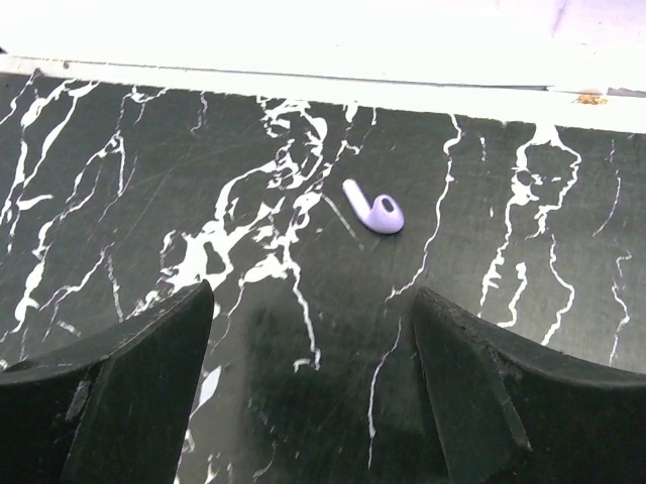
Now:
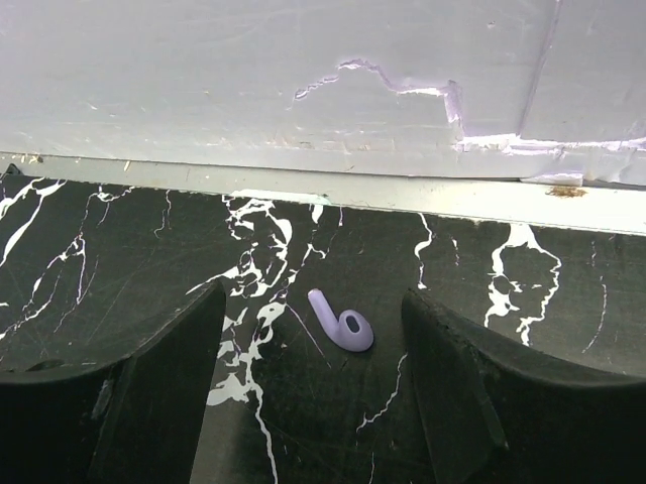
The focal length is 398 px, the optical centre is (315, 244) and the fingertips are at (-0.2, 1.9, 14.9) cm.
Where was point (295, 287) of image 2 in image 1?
[329, 179]
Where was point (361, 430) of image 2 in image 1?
[390, 300]
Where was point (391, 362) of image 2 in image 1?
[418, 244]
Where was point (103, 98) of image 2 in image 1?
out of view
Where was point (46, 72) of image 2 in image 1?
out of view
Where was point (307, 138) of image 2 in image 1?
[343, 42]
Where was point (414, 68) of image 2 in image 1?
out of view
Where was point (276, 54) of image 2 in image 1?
out of view
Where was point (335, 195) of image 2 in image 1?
[368, 98]
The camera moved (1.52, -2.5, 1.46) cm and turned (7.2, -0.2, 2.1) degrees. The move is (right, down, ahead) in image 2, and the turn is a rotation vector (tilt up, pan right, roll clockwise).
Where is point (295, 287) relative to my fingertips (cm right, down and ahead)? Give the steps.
Match in image 1: (329, 179)
Lens distortion: small
Without the rotation = (329, 179) rotated by (-7.2, 0.2, -2.1) degrees = (329, 229)
Disparity in y = 229 - 287 = -58 px
Pixels from centre = 229 - 244 = -15 px
Depth = (focal length * move down - pixels from centre * move ahead) / disparity = (398 * (-2.5) - (-15) * 1.46) / (-58) = (-995 - (-21.9)) / (-58) = -973.1 / (-58) = 16.8 cm
Right of the camera = (x - centre x) * depth / focal length = (295 - 315) * 16.8 / 398 = -0.8 cm
Down from the camera = (y - centre y) * depth / focal length = (287 - 244) * 16.8 / 398 = 1.8 cm
Offset = (right, down, depth) - fingertips = (-0.8, 1.8, 16.8) - (-0.2, 1.9, 14.9) = (-0.6, -0.1, 1.9) cm
Would closing now pinch that exact spot? maybe
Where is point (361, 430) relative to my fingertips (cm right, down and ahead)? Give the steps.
Match in image 1: (390, 300)
Lens distortion: small
Without the rotation = (390, 300) rotated by (-7.2, 0.2, -2.1) degrees = (396, 349)
Disparity in y = 349 - 430 = -81 px
Pixels from centre = 349 - 244 = 105 px
Depth = (focal length * move down - pixels from centre * move ahead) / disparity = (398 * (-2.5) - 105 * 1.46) / (-81) = (-995 - 153.3) / (-81) = -1148.3 / (-81) = 14.2 cm
Right of the camera = (x - centre x) * depth / focal length = (361 - 315) * 14.2 / 398 = 1.6 cm
Down from the camera = (y - centre y) * depth / focal length = (430 - 244) * 14.2 / 398 = 6.6 cm
Offset = (right, down, depth) - fingertips = (1.6, 6.6, 14.2) - (-0.2, 1.9, 14.9) = (1.8, 4.7, -0.7) cm
Would closing now pinch that exact spot? no
